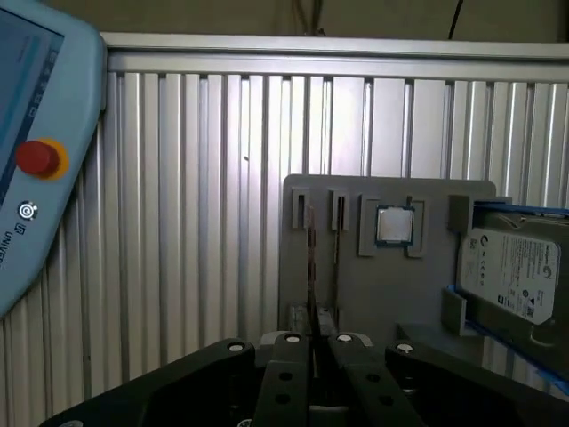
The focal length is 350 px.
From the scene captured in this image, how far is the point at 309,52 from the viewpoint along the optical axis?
330 mm

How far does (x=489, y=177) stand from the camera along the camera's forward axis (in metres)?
0.340

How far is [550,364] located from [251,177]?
0.883 ft

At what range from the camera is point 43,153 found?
0.944ft

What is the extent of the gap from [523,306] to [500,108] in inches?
7.65

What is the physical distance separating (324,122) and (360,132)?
0.119ft

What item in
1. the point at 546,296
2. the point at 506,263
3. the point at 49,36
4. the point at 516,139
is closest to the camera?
the point at 546,296

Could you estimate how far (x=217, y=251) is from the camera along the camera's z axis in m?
0.345

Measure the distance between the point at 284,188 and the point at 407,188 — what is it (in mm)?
116

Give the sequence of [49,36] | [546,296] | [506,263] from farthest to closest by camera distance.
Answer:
[49,36] > [506,263] > [546,296]

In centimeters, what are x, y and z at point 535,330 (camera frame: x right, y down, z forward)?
(16.9, 7.6, 23.5)

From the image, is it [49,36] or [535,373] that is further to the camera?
[535,373]

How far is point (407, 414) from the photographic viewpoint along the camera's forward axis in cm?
7.1

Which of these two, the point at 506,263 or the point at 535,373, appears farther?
the point at 535,373

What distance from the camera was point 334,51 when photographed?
32.8cm

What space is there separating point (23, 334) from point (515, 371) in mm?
502

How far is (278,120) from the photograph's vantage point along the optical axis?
336 millimetres

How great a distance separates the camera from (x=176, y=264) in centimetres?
34.6

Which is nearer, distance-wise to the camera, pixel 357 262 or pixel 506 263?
pixel 506 263

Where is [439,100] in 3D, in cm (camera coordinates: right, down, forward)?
(14.8, -11.2, 33.3)

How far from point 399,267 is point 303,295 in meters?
0.097

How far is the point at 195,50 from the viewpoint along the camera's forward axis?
32.9 centimetres

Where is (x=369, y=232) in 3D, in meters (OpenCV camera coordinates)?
(0.078, 0.014, 0.327)
